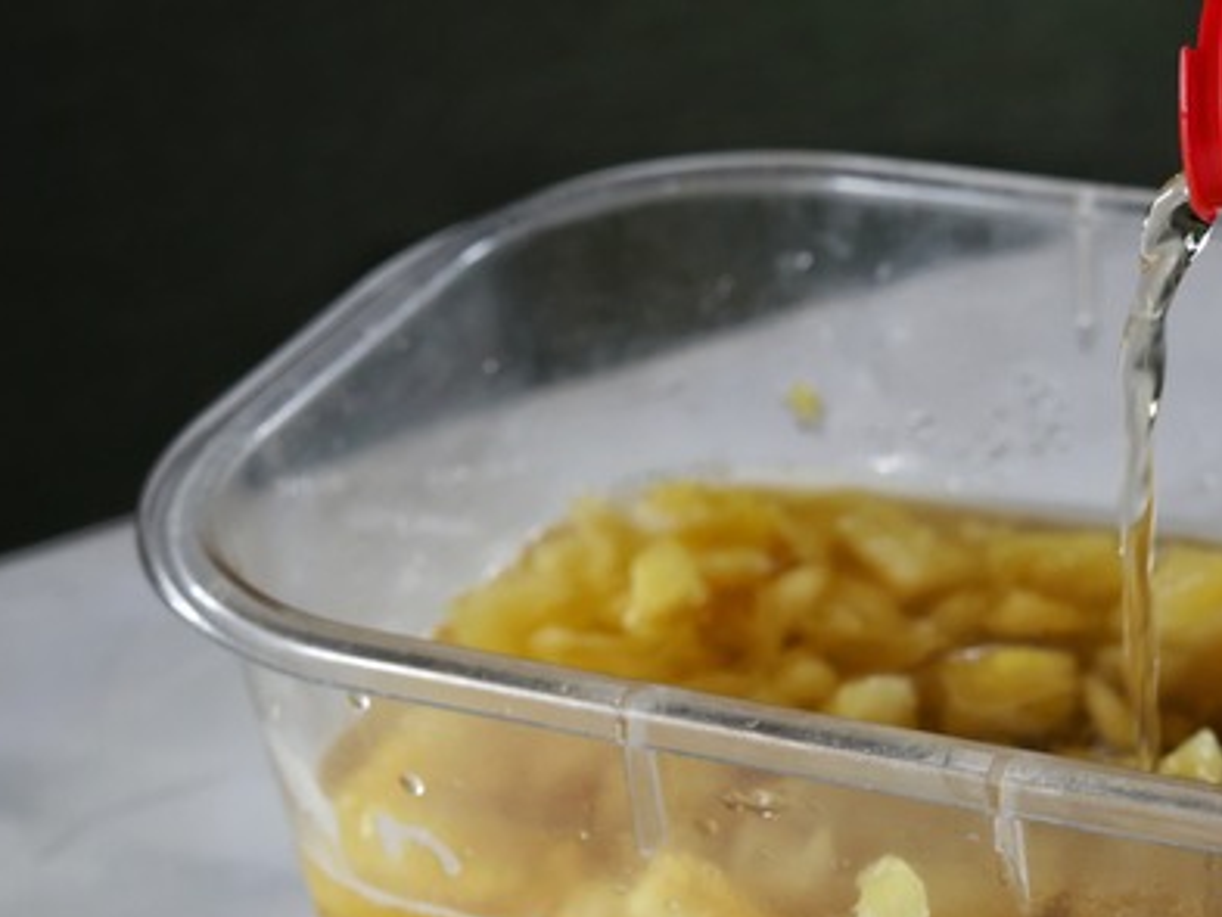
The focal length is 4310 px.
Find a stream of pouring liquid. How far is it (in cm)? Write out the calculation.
Position in the image: (1136, 492)
Edge pixels: (1136, 760), (1167, 181)
Span in the image = √((1167 - 1136)² + (760 - 181)²) = 580 px
Actual span ≈ 6.6 cm
Distance from the camera = focal length × actual span / span in the image = 4310 × 6.6 / 580 = 49.0 cm
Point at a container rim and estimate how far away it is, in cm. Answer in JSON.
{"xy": [996, 775], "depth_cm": 43.6}
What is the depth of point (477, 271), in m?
0.563
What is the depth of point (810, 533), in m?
0.558
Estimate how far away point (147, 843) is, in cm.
56.6
